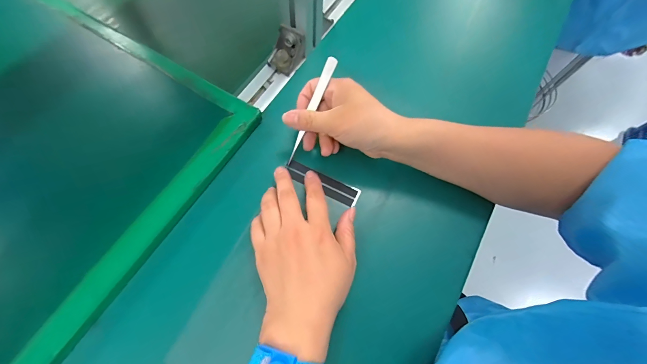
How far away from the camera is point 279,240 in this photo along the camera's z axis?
0.264 metres

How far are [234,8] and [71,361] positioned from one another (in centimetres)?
58.8

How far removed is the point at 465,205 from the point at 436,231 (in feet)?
0.150

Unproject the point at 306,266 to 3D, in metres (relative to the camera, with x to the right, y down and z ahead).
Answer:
(-0.015, 0.073, 0.249)

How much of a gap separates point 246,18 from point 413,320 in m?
0.600

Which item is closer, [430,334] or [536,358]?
[536,358]

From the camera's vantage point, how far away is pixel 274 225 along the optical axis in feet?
0.893

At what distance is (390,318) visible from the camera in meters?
0.308

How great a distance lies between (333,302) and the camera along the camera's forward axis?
244 mm

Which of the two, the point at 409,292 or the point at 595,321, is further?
the point at 409,292

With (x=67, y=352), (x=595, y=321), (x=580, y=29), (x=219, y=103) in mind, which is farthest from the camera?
(x=580, y=29)

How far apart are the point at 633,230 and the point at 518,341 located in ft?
0.363

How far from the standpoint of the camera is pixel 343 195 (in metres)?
0.334

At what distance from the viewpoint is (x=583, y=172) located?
0.877 ft

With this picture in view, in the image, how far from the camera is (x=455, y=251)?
1.052ft

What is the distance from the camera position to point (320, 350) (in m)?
0.225

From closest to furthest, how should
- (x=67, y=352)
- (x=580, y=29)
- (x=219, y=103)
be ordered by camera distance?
1. (x=67, y=352)
2. (x=219, y=103)
3. (x=580, y=29)

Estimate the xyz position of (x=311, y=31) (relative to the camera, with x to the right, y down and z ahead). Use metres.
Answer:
(-0.015, -0.194, 0.371)

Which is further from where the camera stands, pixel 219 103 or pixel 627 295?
pixel 219 103

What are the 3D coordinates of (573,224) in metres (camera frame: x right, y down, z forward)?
(0.228, 0.039, 0.263)

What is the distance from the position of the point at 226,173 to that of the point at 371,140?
0.173 metres

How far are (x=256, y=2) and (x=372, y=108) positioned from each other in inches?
16.80

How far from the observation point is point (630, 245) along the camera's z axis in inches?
7.75
